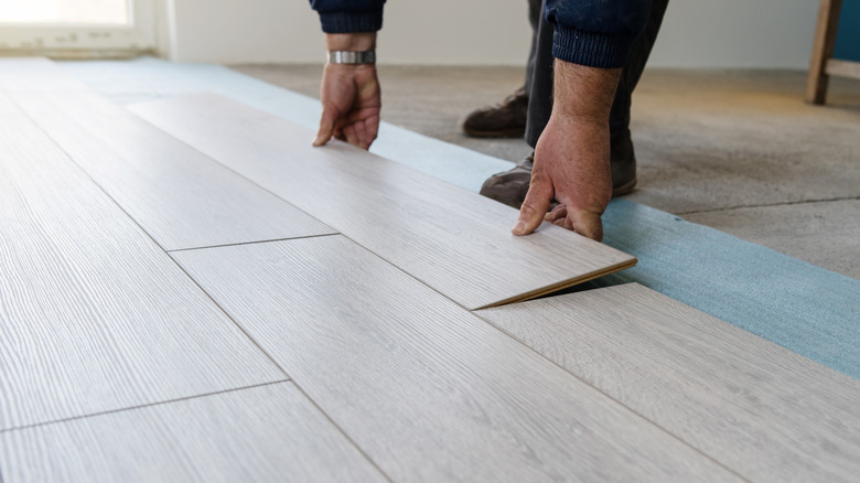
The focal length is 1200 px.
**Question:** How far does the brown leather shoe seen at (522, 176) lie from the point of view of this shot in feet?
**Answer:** 6.0 ft or so.

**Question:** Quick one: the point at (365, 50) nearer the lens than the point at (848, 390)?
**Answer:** No.

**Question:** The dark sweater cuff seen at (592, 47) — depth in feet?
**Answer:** 4.7 ft from the camera.

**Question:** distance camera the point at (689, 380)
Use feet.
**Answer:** Its depth is about 3.8 ft.

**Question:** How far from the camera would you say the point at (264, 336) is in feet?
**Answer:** The camera is 3.9 ft from the point at (264, 336).

